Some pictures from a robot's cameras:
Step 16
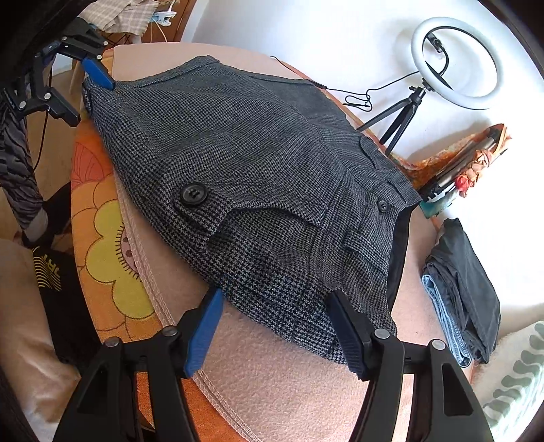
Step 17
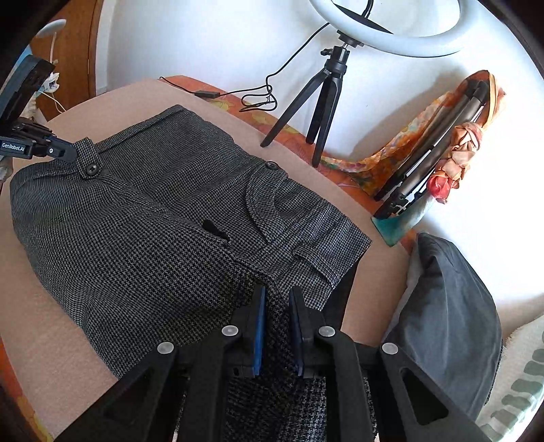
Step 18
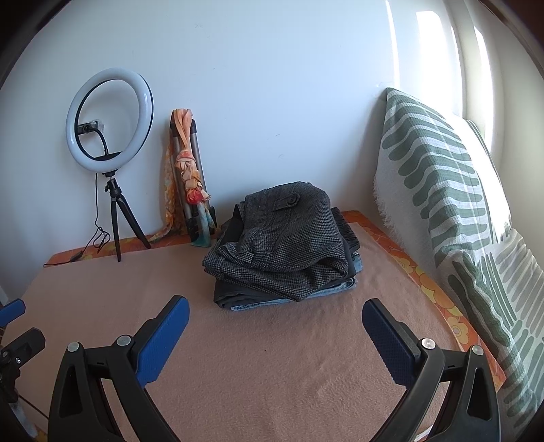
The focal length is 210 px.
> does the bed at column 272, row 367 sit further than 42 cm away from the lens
Nope.
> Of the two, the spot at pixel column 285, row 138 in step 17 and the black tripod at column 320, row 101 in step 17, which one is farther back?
That would be the spot at pixel column 285, row 138 in step 17.
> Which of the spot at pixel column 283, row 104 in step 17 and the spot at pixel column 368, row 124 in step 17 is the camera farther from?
Probably the spot at pixel column 283, row 104 in step 17.
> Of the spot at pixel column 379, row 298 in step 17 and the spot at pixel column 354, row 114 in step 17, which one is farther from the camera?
The spot at pixel column 354, row 114 in step 17 sits farther back.
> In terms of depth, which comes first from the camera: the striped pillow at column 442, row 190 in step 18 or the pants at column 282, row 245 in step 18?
The pants, I think.
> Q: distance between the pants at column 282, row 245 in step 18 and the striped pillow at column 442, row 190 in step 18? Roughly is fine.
I get 41 cm.
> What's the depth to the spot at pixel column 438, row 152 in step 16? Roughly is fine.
The depth is 38 cm.
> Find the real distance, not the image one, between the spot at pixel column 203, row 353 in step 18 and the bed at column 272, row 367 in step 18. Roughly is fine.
Straight line: 10 cm.
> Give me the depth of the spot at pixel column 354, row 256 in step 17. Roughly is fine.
Somewhere near 23 cm.
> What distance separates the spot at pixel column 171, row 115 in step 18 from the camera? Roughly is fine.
About 41 cm.
